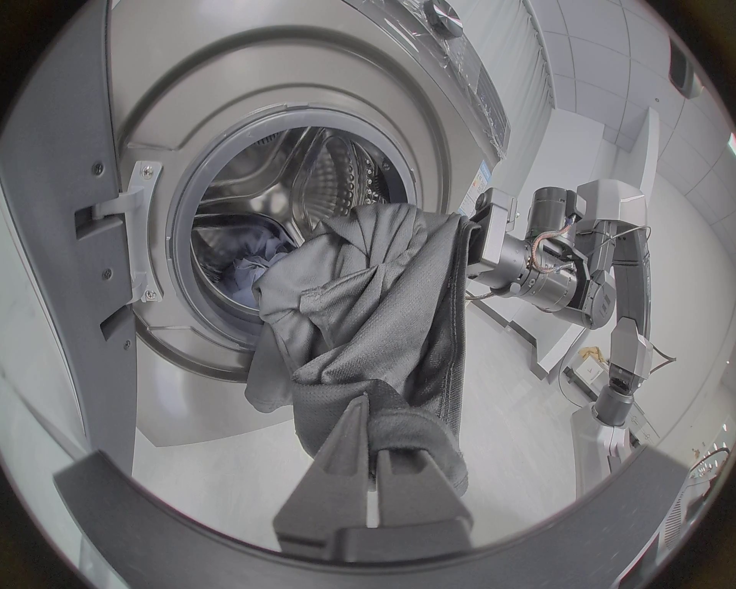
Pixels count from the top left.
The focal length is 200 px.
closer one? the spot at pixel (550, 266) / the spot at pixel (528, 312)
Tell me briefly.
The spot at pixel (550, 266) sits closer.

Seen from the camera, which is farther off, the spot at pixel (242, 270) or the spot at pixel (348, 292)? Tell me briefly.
the spot at pixel (242, 270)

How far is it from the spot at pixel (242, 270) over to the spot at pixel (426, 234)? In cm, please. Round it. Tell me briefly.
I get 35cm.

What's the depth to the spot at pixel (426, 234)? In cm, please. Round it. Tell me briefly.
The depth is 14cm.

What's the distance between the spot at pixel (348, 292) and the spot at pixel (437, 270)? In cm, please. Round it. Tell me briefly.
approx 6cm

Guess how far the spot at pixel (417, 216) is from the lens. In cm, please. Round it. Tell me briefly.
Maybe 15cm.

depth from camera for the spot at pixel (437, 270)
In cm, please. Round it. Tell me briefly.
13cm.

